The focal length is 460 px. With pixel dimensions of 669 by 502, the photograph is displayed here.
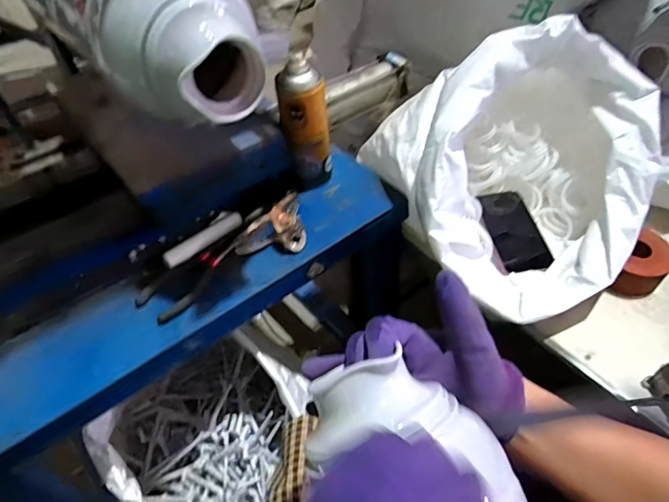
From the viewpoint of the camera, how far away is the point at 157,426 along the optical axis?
0.770m

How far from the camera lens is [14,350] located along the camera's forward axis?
1.823ft

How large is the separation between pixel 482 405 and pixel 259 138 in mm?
438

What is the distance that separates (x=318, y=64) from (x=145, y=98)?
2.773 feet

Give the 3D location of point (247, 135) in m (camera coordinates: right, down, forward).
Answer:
(-0.110, -0.147, 0.621)

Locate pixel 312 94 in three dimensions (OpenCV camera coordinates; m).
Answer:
(-0.026, -0.202, 0.625)

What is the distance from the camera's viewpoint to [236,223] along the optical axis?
65.2 centimetres

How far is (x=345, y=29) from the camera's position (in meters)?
1.054

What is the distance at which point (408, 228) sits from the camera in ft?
2.346

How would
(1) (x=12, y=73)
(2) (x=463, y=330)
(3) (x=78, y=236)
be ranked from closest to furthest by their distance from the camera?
(2) (x=463, y=330), (3) (x=78, y=236), (1) (x=12, y=73)

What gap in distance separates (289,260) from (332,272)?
501 millimetres

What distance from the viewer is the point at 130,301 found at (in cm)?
58.9

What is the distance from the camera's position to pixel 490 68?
594 millimetres

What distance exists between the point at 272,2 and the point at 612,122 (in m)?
2.389

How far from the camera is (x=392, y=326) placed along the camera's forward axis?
0.322m

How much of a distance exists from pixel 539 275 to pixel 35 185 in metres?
0.819

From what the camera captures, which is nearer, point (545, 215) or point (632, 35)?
point (545, 215)

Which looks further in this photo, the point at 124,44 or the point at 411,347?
the point at 124,44

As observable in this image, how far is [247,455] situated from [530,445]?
467 millimetres

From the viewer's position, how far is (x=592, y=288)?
0.549 metres

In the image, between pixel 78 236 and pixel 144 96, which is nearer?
pixel 144 96

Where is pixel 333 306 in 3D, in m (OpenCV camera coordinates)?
(0.001, 0.141, 1.122)

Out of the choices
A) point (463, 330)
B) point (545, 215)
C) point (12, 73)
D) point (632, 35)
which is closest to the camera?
point (463, 330)
